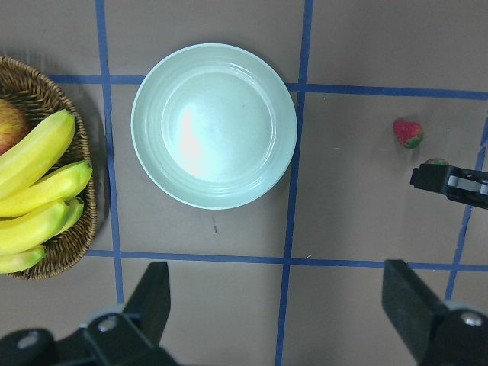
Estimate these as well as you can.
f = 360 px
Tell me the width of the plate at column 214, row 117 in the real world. 196 millimeters
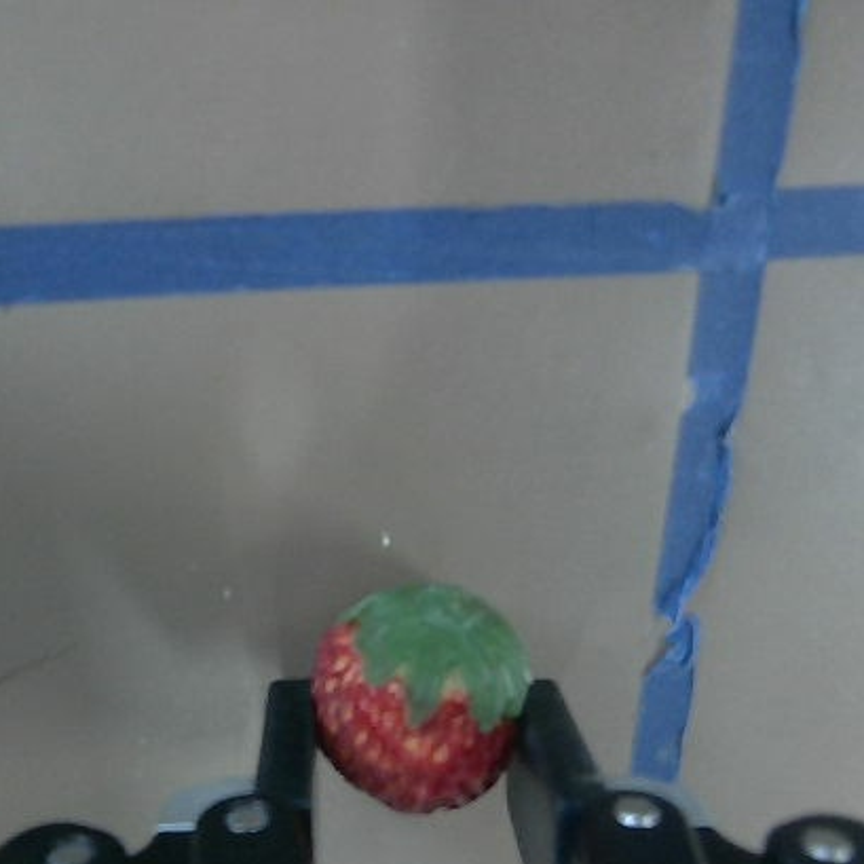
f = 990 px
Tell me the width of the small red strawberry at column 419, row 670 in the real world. 30 millimeters
